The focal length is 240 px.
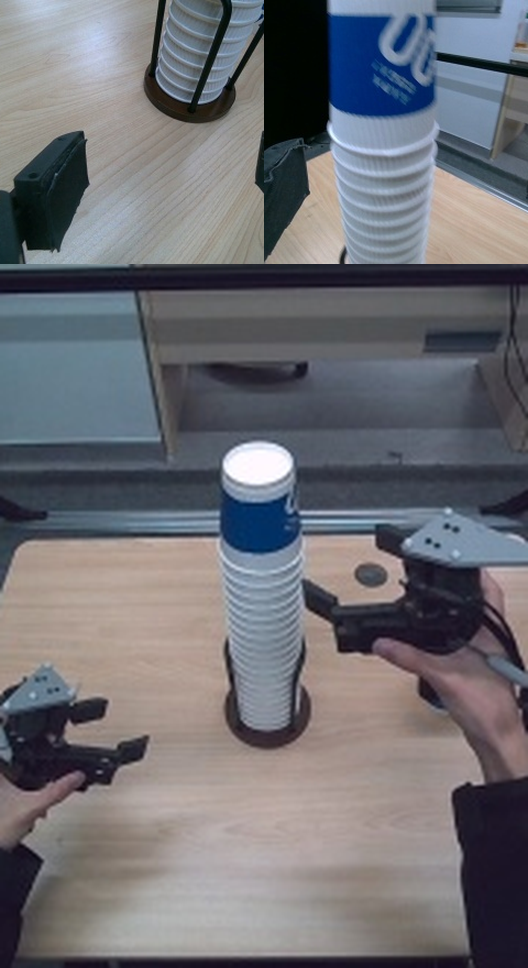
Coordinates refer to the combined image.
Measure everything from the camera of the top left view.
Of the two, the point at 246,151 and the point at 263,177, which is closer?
the point at 263,177

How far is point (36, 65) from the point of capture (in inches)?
11.08

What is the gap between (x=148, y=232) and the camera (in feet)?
0.593

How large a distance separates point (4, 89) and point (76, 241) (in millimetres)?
173

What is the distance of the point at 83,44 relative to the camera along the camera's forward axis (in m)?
0.314

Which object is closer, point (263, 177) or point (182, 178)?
point (263, 177)

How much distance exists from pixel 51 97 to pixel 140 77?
104 mm

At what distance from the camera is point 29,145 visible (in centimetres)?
21.7

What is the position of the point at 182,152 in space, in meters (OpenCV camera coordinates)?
(0.048, 0.020, 0.227)

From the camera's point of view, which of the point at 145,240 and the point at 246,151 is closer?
the point at 145,240

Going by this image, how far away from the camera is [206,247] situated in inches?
6.95

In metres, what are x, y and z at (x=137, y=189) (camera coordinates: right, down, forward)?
(0.005, 0.049, 0.201)

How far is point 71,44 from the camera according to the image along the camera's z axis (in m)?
0.312

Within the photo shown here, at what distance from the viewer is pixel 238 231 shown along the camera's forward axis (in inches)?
7.30

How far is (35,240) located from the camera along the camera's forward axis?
0.071m

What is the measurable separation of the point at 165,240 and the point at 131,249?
26 mm

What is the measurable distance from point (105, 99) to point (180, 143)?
9.2cm
